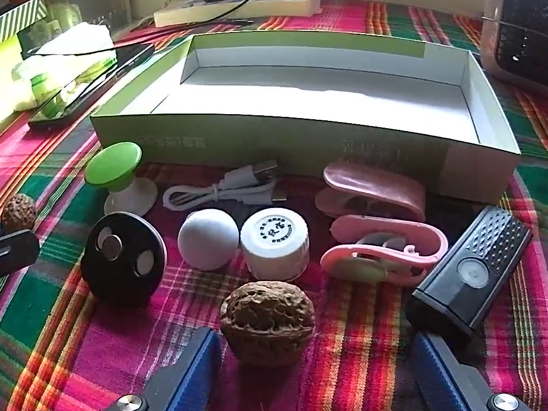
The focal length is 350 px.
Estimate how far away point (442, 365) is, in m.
0.09
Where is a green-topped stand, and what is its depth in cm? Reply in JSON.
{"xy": [114, 163], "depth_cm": 14.9}
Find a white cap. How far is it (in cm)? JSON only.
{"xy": [275, 243], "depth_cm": 13.1}
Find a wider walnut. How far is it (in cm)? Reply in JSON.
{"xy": [268, 324], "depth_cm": 10.7}
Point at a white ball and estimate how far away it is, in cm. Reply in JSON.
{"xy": [208, 239], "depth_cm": 13.2}
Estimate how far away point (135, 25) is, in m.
0.47
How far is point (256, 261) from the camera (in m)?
0.13
